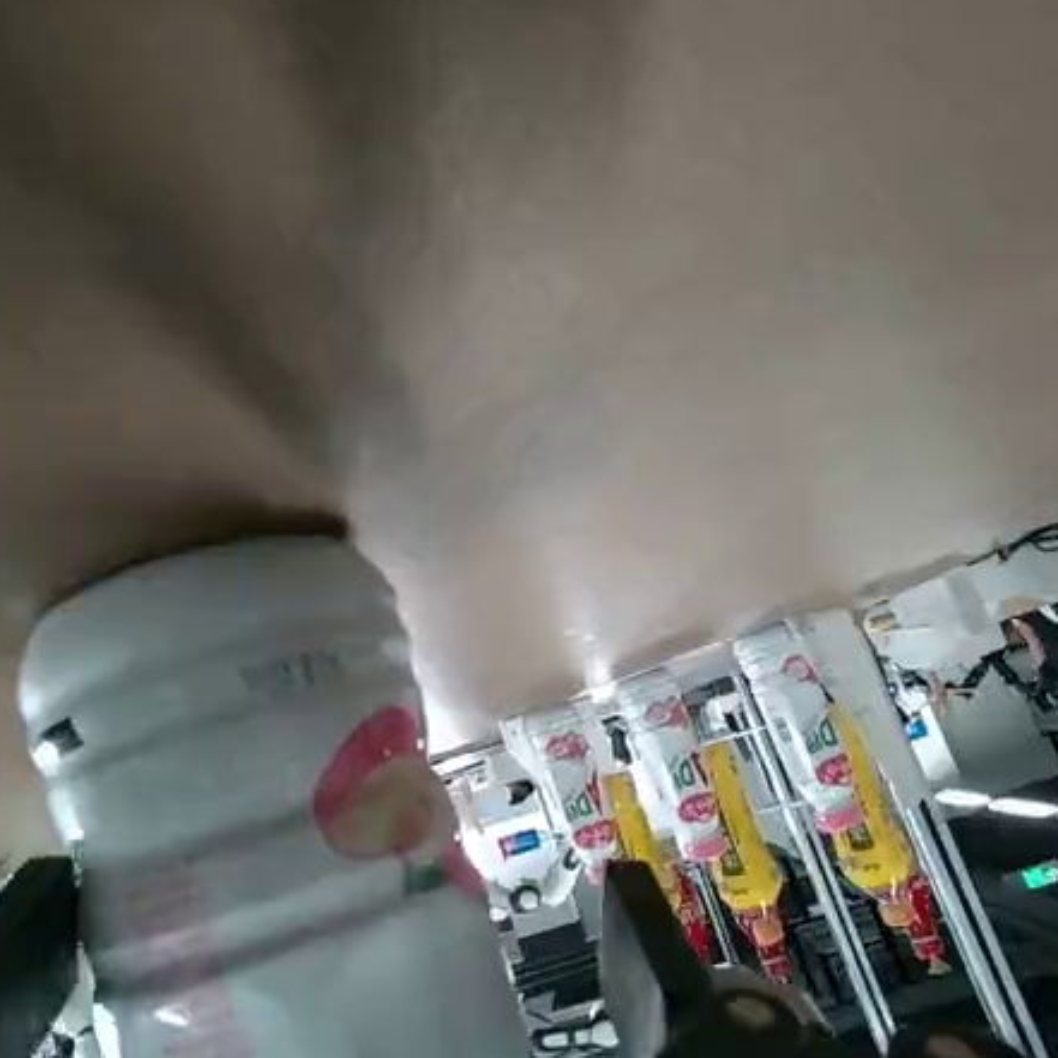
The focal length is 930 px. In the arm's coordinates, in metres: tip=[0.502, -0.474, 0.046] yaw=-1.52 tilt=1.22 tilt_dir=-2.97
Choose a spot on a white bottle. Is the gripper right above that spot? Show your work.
White bottle: at (291, 944)
Where the gripper would land: (256, 581)
Error right in the picture ≈ -0.005 m (measured parallel to the ground, though from here the point appears right of the landing spot)
Error up in the picture ≈ 0.036 m (measured parallel to the ground, though from here the point appears below the landing spot)
Picture right, in the arm's axes = (cos(yaw), sin(yaw)) = (cos(-1.52), sin(-1.52)) = (0.051, -0.999)
Picture up, in the arm's axes = (-sin(yaw), cos(yaw)) = (0.999, 0.051)
Move = error right × picture right + error up × picture up = -0.005 × (0.051, -0.999) + 0.036 × (0.999, 0.051) = (0.036, 0.007) m
New position = tip + move = (0.502, -0.474) + (0.036, 0.007) = (0.538, -0.467) m
Length of the move = √(0.036² + 0.007²) = 0.037 m
Lined up (within 0.02 m)? 0.037 ≥ 0.02, so no
